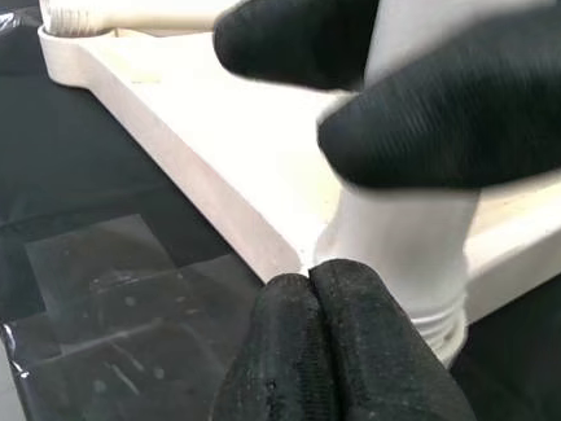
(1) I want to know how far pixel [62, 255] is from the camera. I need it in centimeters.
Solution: 24.7 cm.
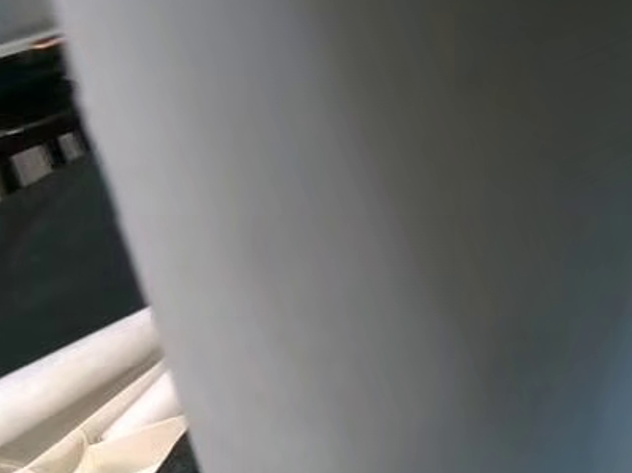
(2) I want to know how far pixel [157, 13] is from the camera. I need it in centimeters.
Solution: 4.9 cm.
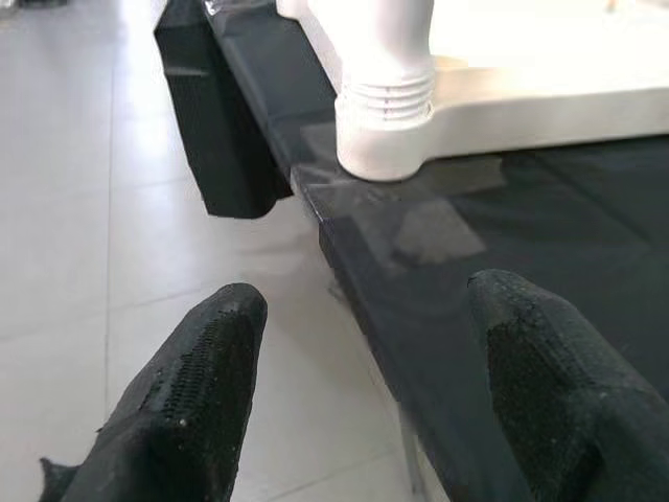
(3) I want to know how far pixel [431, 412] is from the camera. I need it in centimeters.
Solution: 14.9 cm.
